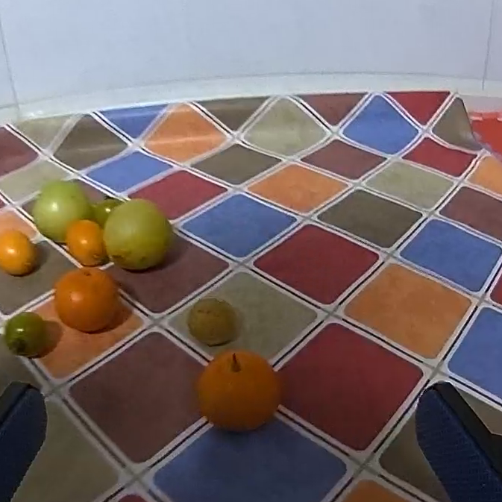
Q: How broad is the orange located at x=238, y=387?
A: 40 millimetres
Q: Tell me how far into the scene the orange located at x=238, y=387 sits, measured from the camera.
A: 207 millimetres
